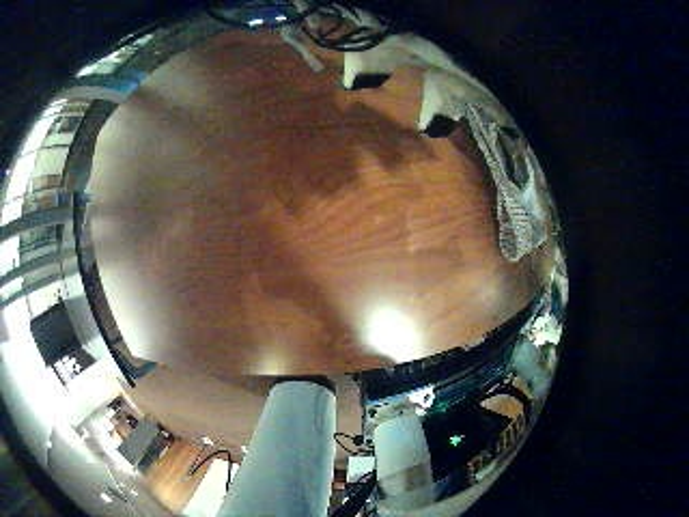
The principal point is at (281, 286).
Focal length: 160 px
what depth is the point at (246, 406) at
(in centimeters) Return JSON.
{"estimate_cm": 139.8}
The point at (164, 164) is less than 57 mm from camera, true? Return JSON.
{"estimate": false}
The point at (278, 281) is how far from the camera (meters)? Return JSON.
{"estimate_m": 0.136}
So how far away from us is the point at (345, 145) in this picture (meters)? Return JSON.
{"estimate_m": 0.091}
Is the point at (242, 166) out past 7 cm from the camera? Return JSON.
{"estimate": true}
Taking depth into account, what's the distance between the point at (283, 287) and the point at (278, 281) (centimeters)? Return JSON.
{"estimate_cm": 0.7}
